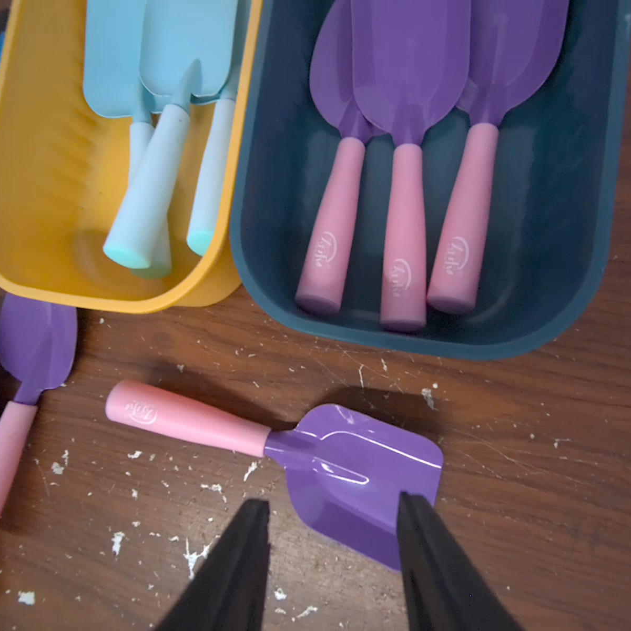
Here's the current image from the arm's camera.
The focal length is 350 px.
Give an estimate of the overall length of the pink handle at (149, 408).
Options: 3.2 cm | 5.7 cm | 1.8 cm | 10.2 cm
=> 10.2 cm
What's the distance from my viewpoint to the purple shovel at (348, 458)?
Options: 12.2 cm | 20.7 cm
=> 20.7 cm
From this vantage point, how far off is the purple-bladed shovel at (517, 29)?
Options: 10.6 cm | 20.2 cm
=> 20.2 cm
